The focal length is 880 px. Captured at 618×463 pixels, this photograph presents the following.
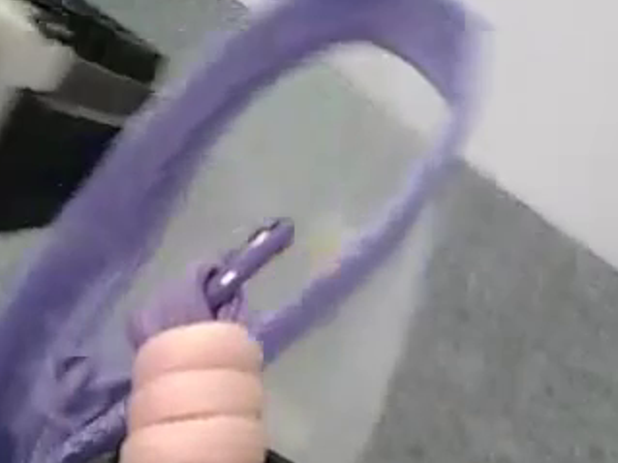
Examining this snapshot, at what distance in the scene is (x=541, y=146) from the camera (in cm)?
53.4

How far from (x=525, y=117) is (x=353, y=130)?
10.1 centimetres

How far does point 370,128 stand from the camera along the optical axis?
522 millimetres

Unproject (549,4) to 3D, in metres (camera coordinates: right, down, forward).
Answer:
(0.128, -0.121, 0.492)

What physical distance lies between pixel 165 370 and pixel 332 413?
0.266 meters

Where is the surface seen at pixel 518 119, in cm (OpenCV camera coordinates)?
(12.2, -6.6, 53.3)

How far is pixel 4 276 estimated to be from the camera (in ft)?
1.232

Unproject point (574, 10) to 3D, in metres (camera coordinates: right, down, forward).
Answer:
(0.139, -0.116, 0.486)

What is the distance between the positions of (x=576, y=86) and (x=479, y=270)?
0.127m

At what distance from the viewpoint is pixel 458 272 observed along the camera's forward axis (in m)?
0.449

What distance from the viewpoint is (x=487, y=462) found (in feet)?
1.217

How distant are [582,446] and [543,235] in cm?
13.4

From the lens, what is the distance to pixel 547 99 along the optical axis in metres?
0.518

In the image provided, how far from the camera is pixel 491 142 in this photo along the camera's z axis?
551mm

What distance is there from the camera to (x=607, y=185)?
52.3 cm

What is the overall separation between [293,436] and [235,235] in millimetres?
120

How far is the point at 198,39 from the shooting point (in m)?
0.540
